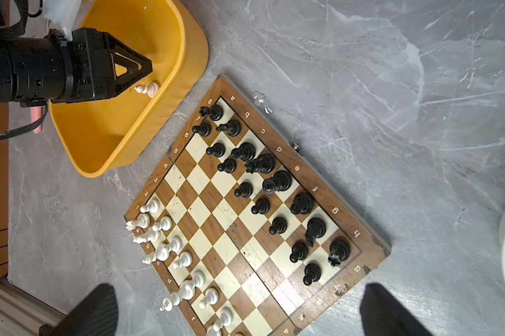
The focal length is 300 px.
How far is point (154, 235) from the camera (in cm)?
38.3
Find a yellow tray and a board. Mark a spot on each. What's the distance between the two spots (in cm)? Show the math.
Yellow tray: pixel (106, 129), depth ≈ 45.9 cm
Board: pixel (240, 255), depth ≈ 33.3 cm
Difference in the image plane ≈ 24.1 cm
Depth difference = 45.9 - 33.3 = 12.6 cm
Distance = √(difference in the image plane² + depth difference²) = √(24.1² + 12.6²) = 27.2 cm
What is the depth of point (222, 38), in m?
0.364
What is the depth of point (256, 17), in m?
0.341
